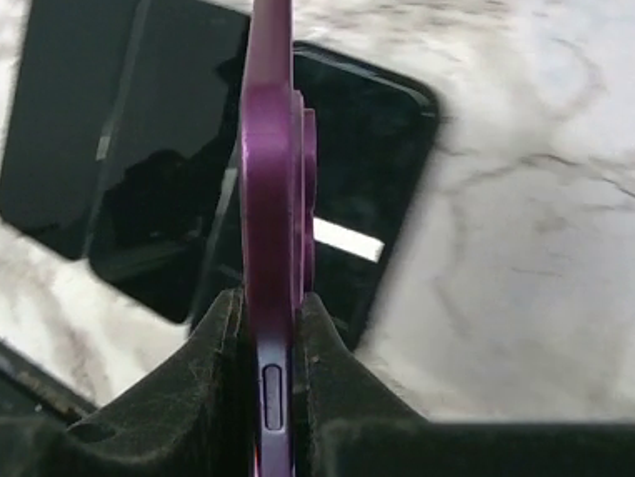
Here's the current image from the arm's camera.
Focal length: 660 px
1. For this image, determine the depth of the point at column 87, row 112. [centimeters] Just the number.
31.3
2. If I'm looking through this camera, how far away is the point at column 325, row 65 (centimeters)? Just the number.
25.6
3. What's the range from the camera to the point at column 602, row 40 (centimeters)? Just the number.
22.3
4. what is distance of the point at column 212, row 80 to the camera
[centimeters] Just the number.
27.9
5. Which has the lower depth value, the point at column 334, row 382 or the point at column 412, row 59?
point at column 334, row 382
